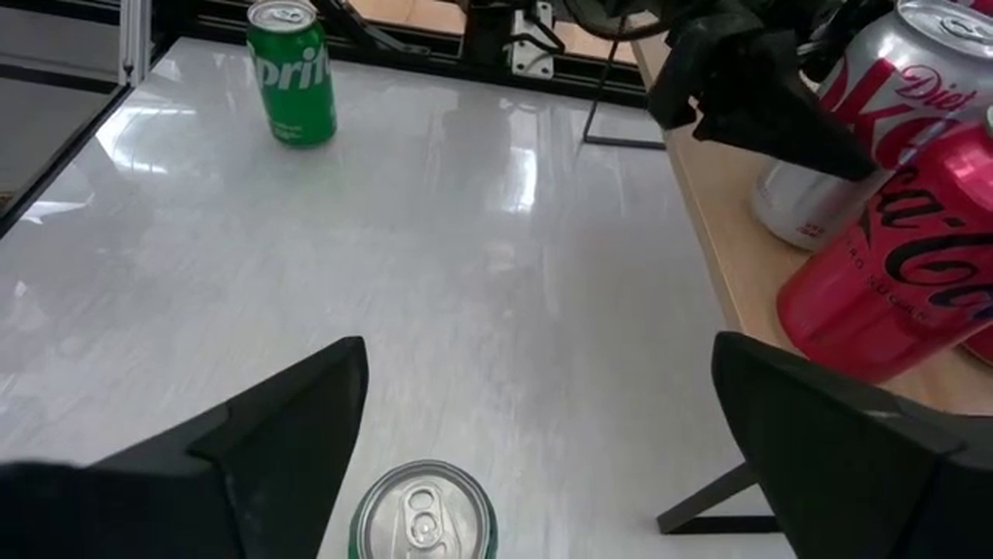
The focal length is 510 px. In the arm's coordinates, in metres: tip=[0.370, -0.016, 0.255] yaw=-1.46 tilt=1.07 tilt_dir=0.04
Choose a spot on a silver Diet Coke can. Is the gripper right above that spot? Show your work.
Silver Diet Coke can: pixel (908, 84)
Where the gripper would land: below the picture
Error right in the picture ≈ 0.166 m
Error up in the picture ≈ 0.147 m
Picture right, in the arm's axes = (cos(yaw), sin(yaw)) = (cos(-1.46), sin(-1.46)) = (0.111, -0.994)
Picture up, in the arm's axes = (-sin(yaw), cos(yaw)) = (0.994, 0.111)
Move = error right × picture right + error up × picture up = 0.166 × (0.111, -0.994) + 0.147 × (0.994, 0.111) = (0.165, -0.149) m
Target = tip + move = (0.370, -0.016) + (0.165, -0.149) = (0.535, -0.165) m
Distance to move = √(0.165² + (-0.149)²) = 0.222 m
Lined up (within 0.02 m)? 0.222 ≥ 0.02, so no
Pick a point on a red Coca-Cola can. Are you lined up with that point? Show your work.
Red Coca-Cola can: pixel (885, 300)
Where the gripper would land: below the picture
Error right in the picture ≈ 0.156 m
Error up in the picture ≈ 0.071 m
Picture right, in the arm's axes = (cos(yaw), sin(yaw)) = (cos(-1.46), sin(-1.46)) = (0.111, -0.994)
Picture up, in the arm's axes = (-sin(yaw), cos(yaw)) = (0.994, 0.111)
Move = error right × picture right + error up × picture up = 0.156 × (0.111, -0.994) + 0.071 × (0.994, 0.111) = (0.088, -0.147) m
Target = tip + move = (0.370, -0.016) + (0.088, -0.147) = (0.458, -0.163) m
Distance to move = √(0.088² + (-0.147)²) = 0.171 m
Lined up (within 0.02 m)? 0.171 ≥ 0.02, so no
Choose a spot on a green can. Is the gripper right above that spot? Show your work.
Green can: pixel (287, 47)
Where the gripper would land: below the picture
Error right in the picture ≈ -0.174 m
Error up in the picture ≈ 0.371 m
Picture right, in the arm's axes = (cos(yaw), sin(yaw)) = (cos(-1.46), sin(-1.46)) = (0.111, -0.994)
Picture up, in the arm's axes = (-sin(yaw), cos(yaw)) = (0.994, 0.111)
Move = error right × picture right + error up × picture up = -0.174 × (0.111, -0.994) + 0.371 × (0.994, 0.111) = (0.349, 0.214) m
Target = tip + move = (0.370, -0.016) + (0.349, 0.214) = (0.719, 0.198) m
Distance to move = √(0.349² + 0.214²) = 0.409 m
Lined up (within 0.02 m)? 0.409 ≥ 0.02, so no
